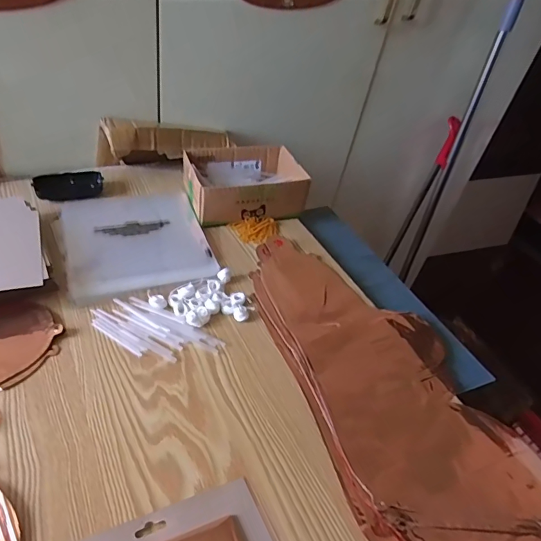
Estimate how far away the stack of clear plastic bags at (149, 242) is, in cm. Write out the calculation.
Endpoints: (65, 264), (204, 232)
Physical size: about 21.4 cm
Size in pixels = sqrt((204 - 65)^2 + (264 - 232)^2) = 143 px
Focal length: about 440 px
Depth = focal length * physical size / size in pixels = 440 * 21.4 / 143 = 65.8 cm
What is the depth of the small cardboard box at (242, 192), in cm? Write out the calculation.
Endpoints: (186, 190), (311, 178)
Physical size: about 20.8 cm
Size in pixels = sqrt((311 - 186)^2 + (190 - 178)^2) = 126 px
Depth = focal length * physical size / size in pixels = 440 * 20.8 / 126 = 72.6 cm
